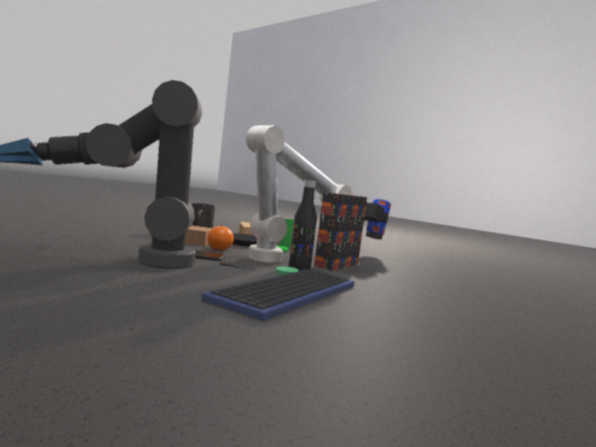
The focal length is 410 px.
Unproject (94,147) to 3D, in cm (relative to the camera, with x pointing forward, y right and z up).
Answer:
(90.2, -44.7, 16.7)

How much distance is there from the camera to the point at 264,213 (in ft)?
3.587

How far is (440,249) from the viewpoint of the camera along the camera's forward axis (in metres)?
1.947

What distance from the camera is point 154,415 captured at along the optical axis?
0.357m

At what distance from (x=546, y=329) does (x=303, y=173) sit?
0.681 meters

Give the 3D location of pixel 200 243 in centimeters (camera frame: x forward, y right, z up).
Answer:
(123.2, -29.2, -6.0)

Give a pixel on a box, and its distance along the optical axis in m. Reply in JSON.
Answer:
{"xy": [340, 231], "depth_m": 1.101}

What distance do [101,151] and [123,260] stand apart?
24.6 cm

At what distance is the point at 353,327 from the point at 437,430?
27.5 cm

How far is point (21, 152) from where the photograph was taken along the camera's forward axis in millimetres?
865

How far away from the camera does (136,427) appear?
338mm

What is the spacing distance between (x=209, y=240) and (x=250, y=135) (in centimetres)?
32.5

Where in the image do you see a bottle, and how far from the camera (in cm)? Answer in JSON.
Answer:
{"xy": [304, 230], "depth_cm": 104.0}

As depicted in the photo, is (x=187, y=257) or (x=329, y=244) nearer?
(x=187, y=257)

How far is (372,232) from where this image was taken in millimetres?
1450

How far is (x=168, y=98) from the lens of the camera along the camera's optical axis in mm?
867

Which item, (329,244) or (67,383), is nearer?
(67,383)

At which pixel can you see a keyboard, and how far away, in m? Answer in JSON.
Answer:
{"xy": [277, 293], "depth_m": 0.739}

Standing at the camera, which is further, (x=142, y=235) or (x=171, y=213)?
(x=142, y=235)

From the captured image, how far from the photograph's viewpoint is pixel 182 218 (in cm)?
89.7
